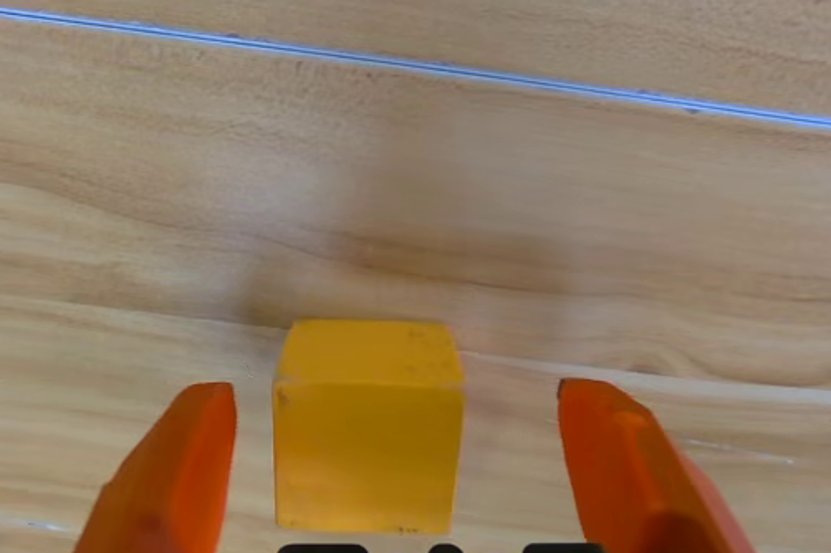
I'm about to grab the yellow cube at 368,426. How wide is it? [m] 0.038 m
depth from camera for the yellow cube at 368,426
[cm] 13.2 cm
